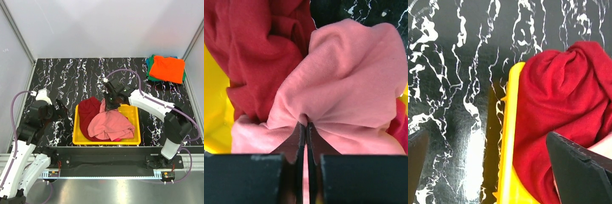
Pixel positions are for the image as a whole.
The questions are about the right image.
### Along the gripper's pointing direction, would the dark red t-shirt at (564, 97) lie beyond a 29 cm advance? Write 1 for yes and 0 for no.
0

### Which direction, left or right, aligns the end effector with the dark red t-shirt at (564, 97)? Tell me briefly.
In this image, the dark red t-shirt at (564, 97) sits on the gripper's right.

